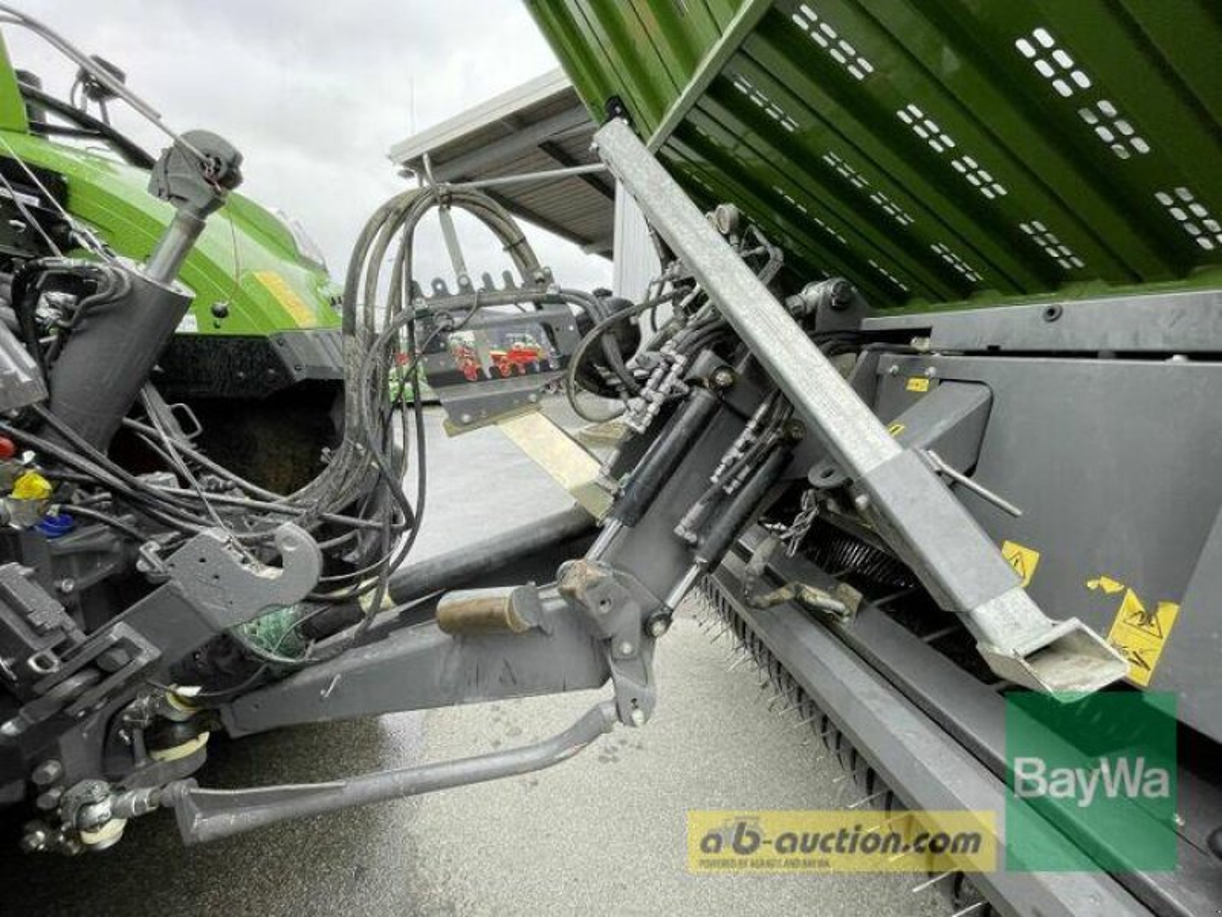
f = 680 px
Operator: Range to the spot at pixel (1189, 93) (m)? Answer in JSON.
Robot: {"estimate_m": 0.936}
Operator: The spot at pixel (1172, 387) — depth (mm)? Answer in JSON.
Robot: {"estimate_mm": 963}
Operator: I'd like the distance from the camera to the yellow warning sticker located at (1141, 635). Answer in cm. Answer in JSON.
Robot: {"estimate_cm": 99.3}
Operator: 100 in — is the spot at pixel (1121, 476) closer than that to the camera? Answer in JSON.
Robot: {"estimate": true}
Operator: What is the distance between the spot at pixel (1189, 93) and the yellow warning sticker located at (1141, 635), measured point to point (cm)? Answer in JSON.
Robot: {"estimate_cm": 76.7}
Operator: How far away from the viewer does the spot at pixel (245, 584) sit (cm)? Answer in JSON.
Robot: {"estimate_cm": 121.9}
